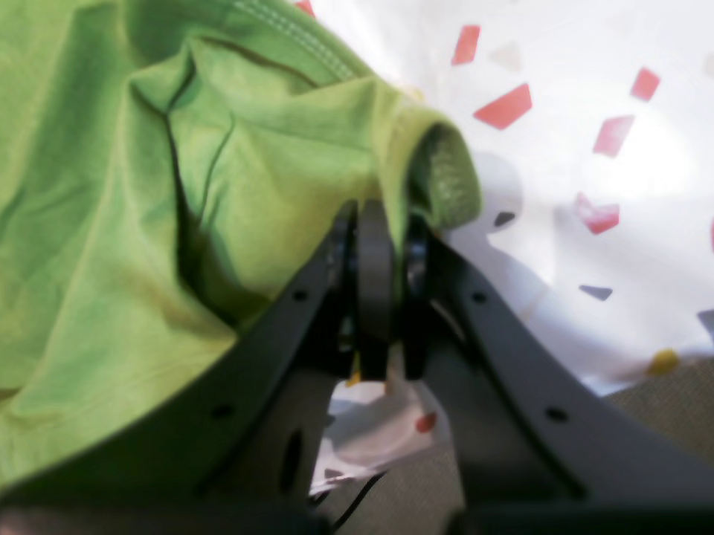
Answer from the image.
Q1. distance camera pixel [248, 412]
Round it. Tell me briefly.
A1. 6 centimetres from the camera.

Q2. what is distance between pixel [256, 372] and pixel [251, 290]
Round it. Tell me briefly.
A2. 7 centimetres or so.

Q3. Guess how far pixel [581, 59] is from the lens. Round it. Tell me briefly.
A3. Pixel [581, 59] sits about 10 centimetres away.

Q4. what depth is pixel [544, 361] at
Round it. Tell me briefly.
A4. 7 centimetres or so.

Q5. Depth estimate for pixel [217, 335], please. Round it. Tell me briefly.
A5. That's 13 centimetres.

Q6. Pixel [256, 372] is how far from the camera? Round it. Tell me briefly.
A6. About 7 centimetres from the camera.

